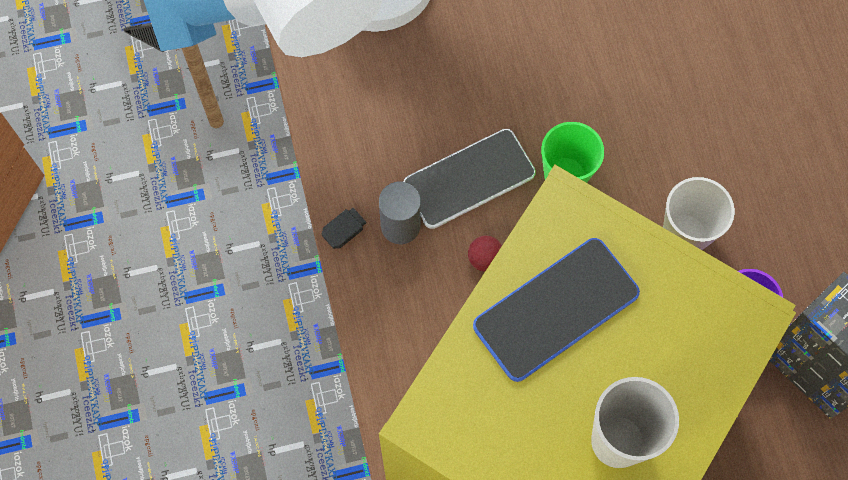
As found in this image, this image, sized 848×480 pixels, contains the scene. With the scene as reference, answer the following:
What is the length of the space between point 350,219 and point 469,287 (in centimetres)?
15.3

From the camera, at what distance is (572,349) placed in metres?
1.150

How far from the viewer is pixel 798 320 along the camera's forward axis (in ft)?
4.282

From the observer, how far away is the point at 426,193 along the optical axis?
1.491m

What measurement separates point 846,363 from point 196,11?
71.9cm

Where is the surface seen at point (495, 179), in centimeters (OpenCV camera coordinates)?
(8.1, -6.8, 149.7)

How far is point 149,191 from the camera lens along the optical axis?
2490 mm

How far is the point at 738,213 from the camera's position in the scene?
1494mm

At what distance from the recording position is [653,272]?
1.173 m

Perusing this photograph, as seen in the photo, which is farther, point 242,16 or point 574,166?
point 574,166

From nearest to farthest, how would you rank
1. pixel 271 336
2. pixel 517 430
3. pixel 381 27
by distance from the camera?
pixel 517 430
pixel 381 27
pixel 271 336

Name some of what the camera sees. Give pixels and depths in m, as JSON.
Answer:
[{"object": "cylinder", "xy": [400, 212], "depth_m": 1.407}]

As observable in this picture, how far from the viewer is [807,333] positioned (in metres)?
1.310

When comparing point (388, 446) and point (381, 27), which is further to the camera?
point (381, 27)

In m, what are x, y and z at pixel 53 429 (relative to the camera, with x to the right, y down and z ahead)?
(-0.657, 0.336, 2.346)

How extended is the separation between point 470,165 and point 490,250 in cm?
11.8

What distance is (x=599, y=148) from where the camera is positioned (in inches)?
56.77

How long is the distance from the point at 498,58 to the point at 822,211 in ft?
1.345
